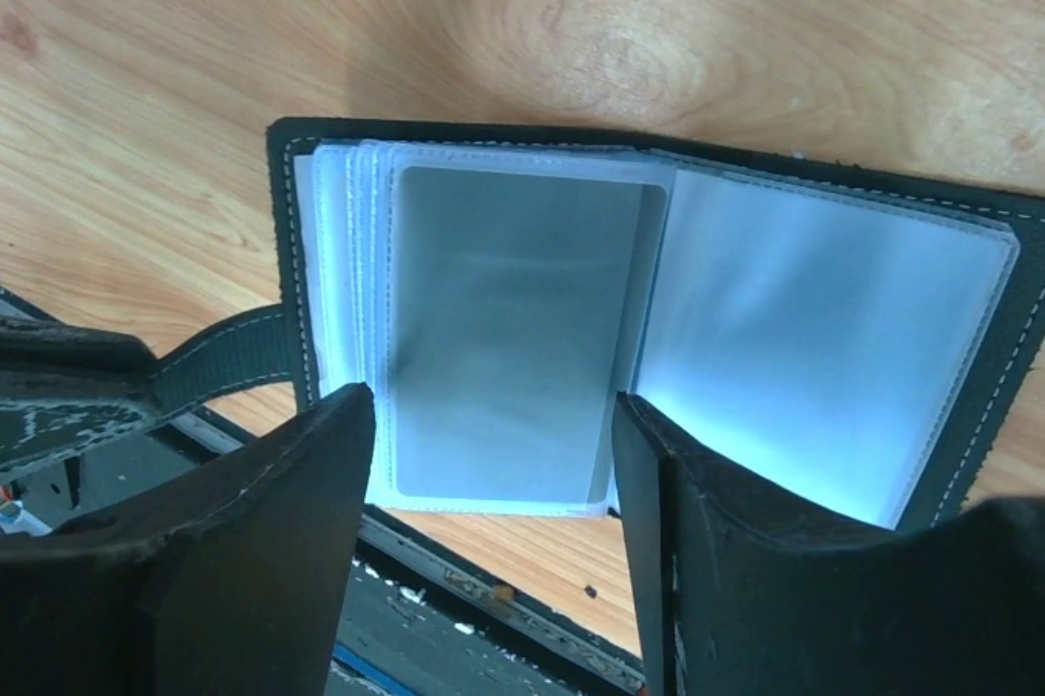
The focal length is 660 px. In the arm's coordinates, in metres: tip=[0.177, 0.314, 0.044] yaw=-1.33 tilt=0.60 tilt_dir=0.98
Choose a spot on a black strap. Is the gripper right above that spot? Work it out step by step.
Black strap: at (235, 357)
Going straight down, the gripper lands at: (504, 386)
Offset right in the picture ≈ -0.053 m
Offset up in the picture ≈ 0.011 m
Picture right, in the arm's axes = (cos(yaw), sin(yaw)) = (cos(-1.33), sin(-1.33)) = (0.238, -0.971)
Picture up, in the arm's axes = (-sin(yaw), cos(yaw)) = (0.971, 0.238)
Move = offset right × picture right + offset up × picture up = -0.053 × (0.238, -0.971) + 0.011 × (0.971, 0.238) = (-0.002, 0.054) m
Target = tip + move = (0.177, 0.314) + (-0.002, 0.054) = (0.175, 0.368) m
Distance to move = √((-0.002)² + 0.054²) = 0.054 m
Lined up (within 0.02 m)? 0.054 ≥ 0.02, so no
